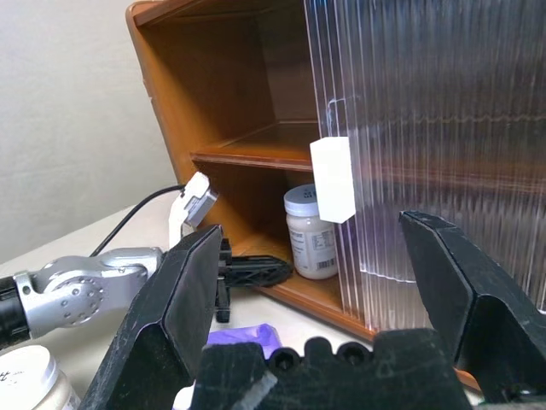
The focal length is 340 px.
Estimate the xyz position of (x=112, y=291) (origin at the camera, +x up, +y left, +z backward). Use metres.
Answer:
(-0.074, 0.138, -0.286)

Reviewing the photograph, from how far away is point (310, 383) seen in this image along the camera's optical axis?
0.06 meters

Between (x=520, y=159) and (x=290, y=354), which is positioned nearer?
(x=290, y=354)

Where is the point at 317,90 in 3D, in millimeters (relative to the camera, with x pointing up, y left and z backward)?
(80, -31, -232)

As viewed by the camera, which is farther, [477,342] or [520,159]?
[520,159]

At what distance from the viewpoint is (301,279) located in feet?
1.20

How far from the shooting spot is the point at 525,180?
17.8cm

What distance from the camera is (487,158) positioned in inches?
7.28

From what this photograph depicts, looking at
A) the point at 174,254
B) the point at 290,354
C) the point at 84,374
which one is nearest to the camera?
the point at 290,354

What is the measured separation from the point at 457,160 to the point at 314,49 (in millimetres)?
113

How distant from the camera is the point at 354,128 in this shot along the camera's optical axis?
0.742 feet

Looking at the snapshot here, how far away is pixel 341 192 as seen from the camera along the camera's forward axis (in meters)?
0.23

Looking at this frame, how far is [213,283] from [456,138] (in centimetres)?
16.5

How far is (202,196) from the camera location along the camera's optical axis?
0.983 ft

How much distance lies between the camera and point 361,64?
209 mm

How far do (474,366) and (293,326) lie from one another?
10.73 inches

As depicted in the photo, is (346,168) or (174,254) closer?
(174,254)

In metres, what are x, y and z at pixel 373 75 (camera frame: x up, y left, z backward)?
(0.081, -0.062, -0.207)

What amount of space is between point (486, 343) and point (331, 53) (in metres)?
0.19

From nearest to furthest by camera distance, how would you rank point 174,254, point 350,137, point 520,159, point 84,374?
point 174,254, point 520,159, point 350,137, point 84,374

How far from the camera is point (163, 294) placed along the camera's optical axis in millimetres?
73

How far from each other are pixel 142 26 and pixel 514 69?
1.055ft
